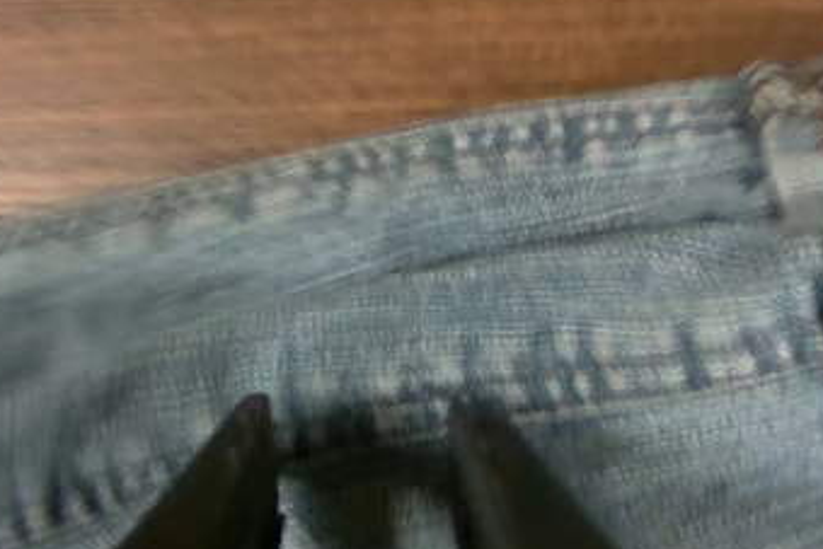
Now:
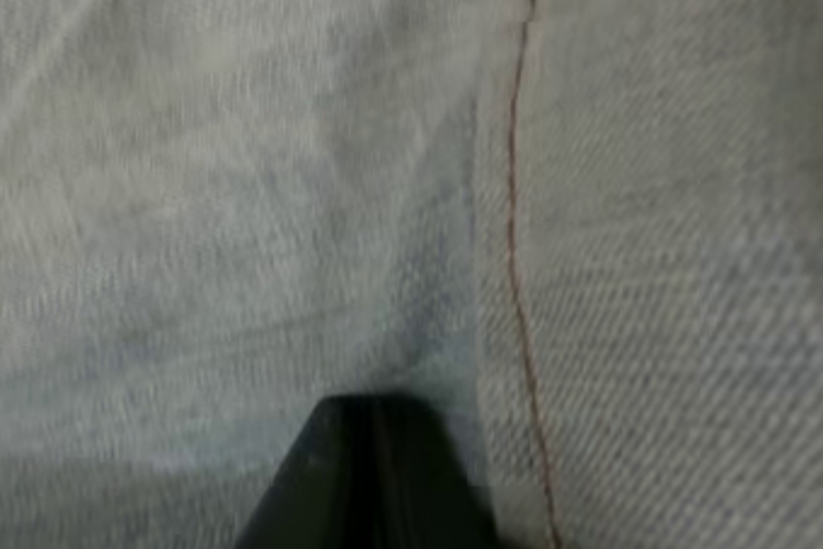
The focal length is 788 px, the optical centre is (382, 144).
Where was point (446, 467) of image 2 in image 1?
on the gripper
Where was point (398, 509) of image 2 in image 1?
on the gripper
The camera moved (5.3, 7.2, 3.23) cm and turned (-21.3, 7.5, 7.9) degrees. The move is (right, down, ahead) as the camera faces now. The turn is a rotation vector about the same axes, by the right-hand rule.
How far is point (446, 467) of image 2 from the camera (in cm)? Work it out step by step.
In image 1: it moves with the camera, so can't triangulate
Depth by eye ≈ 7.3 cm
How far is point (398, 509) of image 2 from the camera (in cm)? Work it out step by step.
In image 1: it moves with the camera, so can't triangulate
Depth by eye ≈ 6.6 cm
